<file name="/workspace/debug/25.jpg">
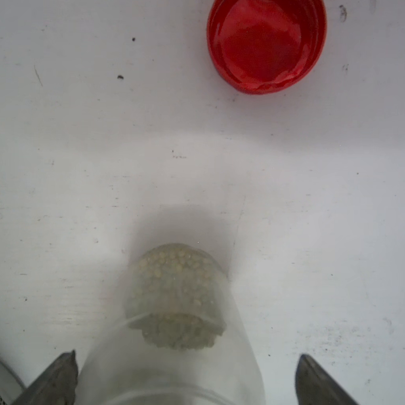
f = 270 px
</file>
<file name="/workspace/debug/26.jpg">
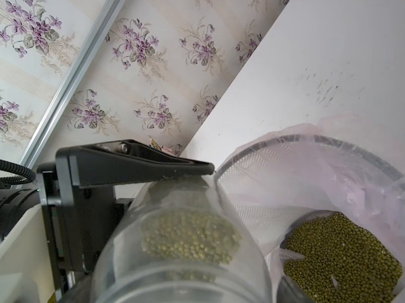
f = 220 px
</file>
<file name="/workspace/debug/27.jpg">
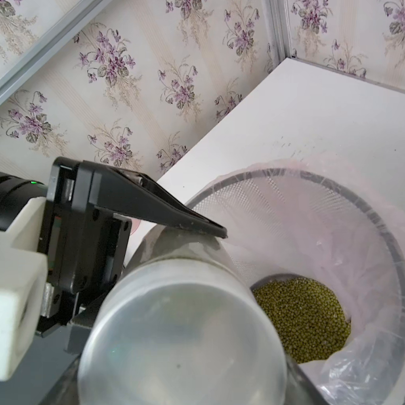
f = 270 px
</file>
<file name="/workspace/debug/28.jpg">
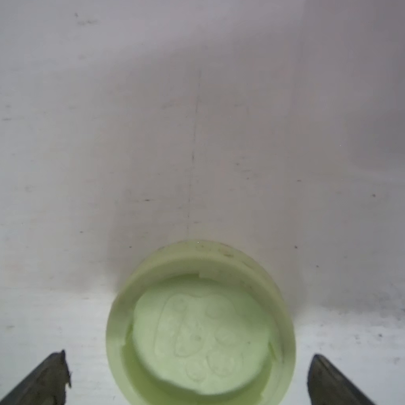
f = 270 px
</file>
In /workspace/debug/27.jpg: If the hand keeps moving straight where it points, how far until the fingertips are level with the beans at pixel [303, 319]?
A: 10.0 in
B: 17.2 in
A
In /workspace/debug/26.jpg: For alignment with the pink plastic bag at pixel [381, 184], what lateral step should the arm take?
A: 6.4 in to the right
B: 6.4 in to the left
A
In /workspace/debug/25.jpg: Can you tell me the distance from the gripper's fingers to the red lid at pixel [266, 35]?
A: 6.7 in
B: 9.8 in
A
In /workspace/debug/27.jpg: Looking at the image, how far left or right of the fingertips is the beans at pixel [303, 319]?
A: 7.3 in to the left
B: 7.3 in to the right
B
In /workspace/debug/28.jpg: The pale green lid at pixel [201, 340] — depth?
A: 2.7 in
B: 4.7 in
B
